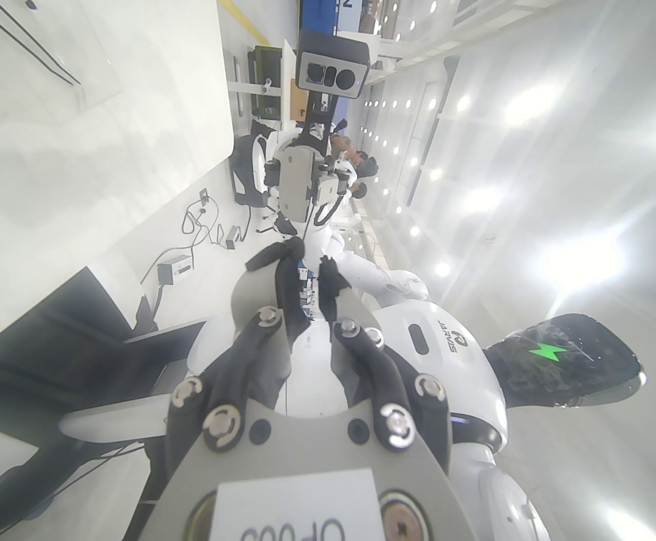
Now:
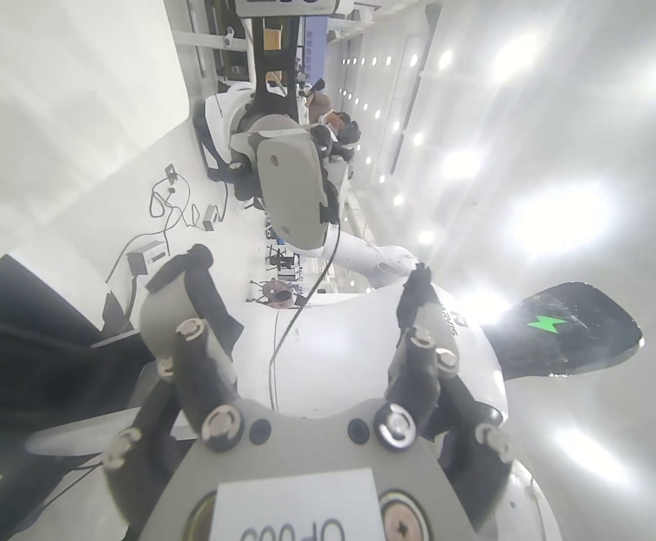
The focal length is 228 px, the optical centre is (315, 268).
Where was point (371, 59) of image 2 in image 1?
[392, 102]
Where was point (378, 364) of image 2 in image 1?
hidden
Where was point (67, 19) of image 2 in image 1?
[163, 89]
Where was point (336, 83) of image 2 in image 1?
[358, 122]
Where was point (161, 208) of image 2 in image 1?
[191, 226]
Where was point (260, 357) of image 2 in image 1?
hidden
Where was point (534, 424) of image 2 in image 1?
[565, 487]
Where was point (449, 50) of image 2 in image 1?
[467, 96]
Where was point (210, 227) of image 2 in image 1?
[231, 246]
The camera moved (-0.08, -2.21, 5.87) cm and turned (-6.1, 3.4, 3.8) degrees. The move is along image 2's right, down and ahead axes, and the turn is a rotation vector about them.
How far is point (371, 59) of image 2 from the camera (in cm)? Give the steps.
Same point in image 1: (392, 102)
Lens distortion: small
Corrected for the turn = (392, 102) rotated by (6.1, -3.4, -3.8) degrees = (371, 60)
Disparity in y = 60 - 59 = 1 px, too small to triangulate
Depth by eye: about 589.9 cm
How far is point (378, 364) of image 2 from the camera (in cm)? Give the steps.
Same point in image 1: hidden, so can't triangulate
Depth by eye: about 39.2 cm
